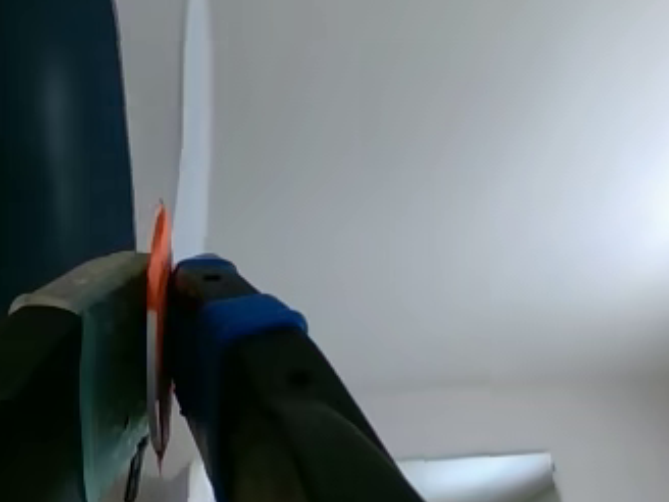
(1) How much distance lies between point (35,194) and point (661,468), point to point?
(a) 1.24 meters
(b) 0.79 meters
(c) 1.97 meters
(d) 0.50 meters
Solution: c
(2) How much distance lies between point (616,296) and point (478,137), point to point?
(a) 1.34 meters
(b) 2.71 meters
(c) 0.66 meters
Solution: c
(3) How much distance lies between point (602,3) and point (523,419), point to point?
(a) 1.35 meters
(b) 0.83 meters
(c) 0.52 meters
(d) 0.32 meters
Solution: a
